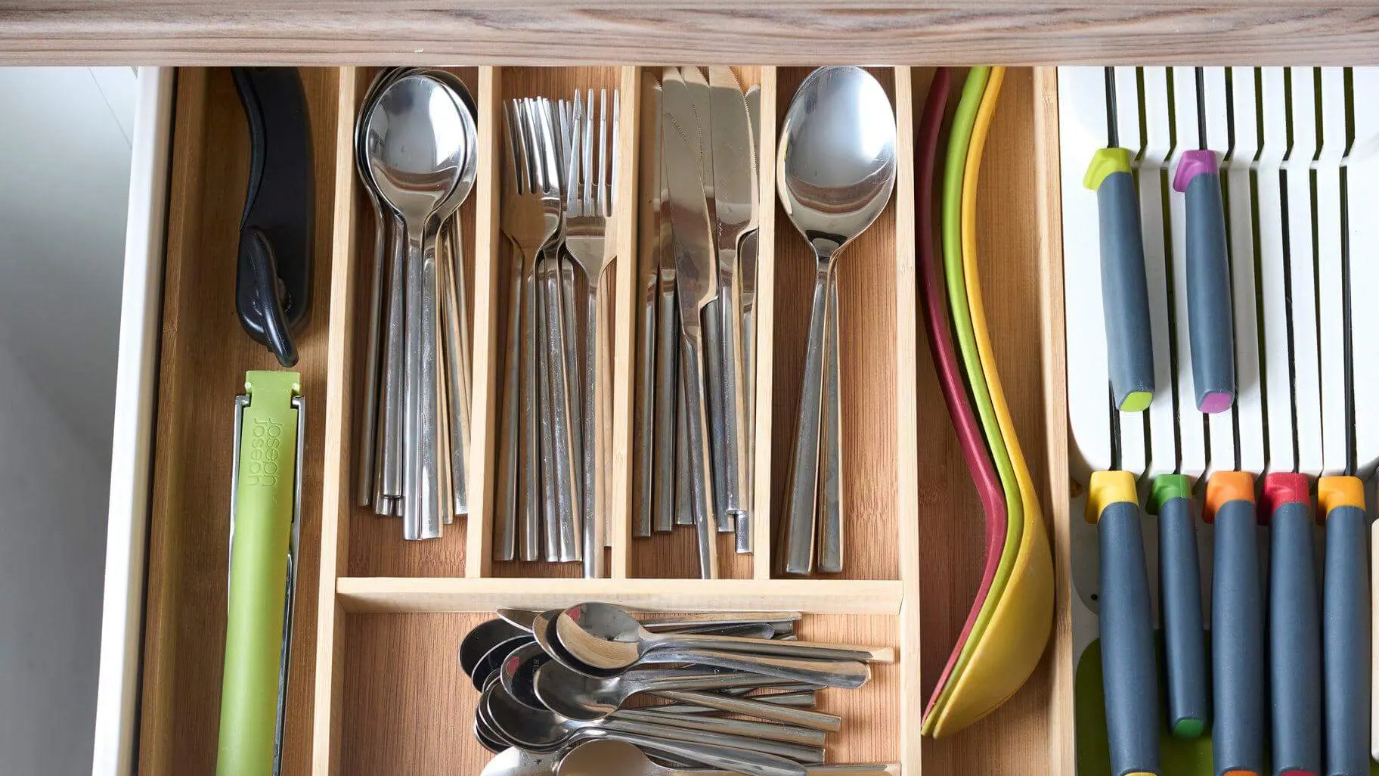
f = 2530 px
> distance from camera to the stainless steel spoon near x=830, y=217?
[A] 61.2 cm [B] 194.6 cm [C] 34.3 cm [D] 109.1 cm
D
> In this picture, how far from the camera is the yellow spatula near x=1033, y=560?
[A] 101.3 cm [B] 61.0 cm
A
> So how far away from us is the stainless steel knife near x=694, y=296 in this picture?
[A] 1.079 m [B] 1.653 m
A
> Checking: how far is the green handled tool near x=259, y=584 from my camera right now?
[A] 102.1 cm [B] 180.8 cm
A
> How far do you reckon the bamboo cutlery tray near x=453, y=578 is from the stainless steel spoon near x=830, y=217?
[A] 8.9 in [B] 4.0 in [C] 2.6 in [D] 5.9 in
A
